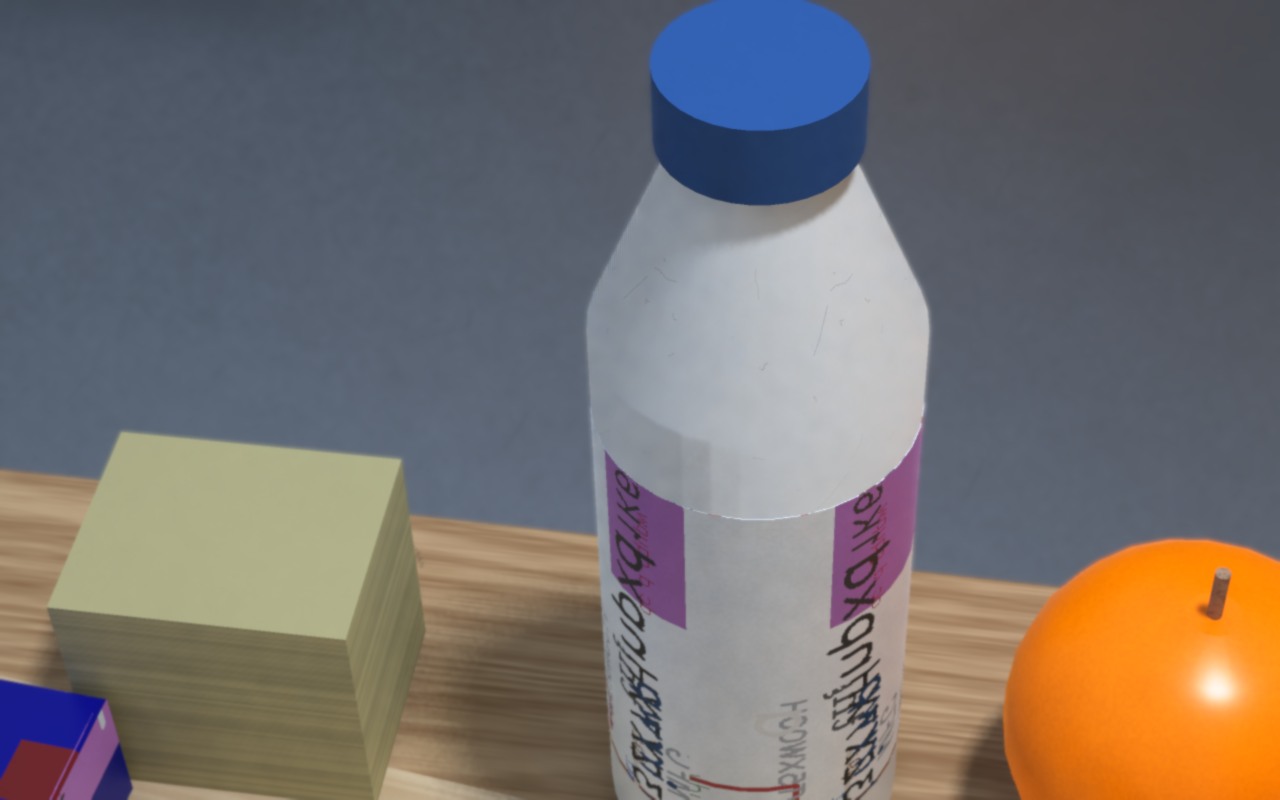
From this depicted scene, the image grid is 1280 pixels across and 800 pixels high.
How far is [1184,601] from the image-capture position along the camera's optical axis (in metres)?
0.398

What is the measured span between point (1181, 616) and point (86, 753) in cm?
18.7

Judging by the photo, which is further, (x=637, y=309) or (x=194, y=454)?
(x=194, y=454)

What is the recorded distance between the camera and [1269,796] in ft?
1.268

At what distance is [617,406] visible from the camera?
361 mm

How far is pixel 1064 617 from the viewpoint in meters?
0.407

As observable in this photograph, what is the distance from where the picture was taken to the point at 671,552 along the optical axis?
37.3cm

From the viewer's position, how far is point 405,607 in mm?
452

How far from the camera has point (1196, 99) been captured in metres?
1.829

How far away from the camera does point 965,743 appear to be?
1.486 ft

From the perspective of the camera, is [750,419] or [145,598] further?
[145,598]

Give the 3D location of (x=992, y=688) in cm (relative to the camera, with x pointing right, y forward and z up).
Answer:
(6.6, 46.2, -5.4)

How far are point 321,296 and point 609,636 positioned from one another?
1.317m

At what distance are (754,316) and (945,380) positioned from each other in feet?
4.265

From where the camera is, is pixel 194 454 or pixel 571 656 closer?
pixel 194 454

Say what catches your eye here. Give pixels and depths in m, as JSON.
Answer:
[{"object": "block", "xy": [245, 614], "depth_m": 0.414}]

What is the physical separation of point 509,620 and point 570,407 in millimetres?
1146

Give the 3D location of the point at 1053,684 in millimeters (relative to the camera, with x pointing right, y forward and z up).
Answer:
(68, 401, -46)
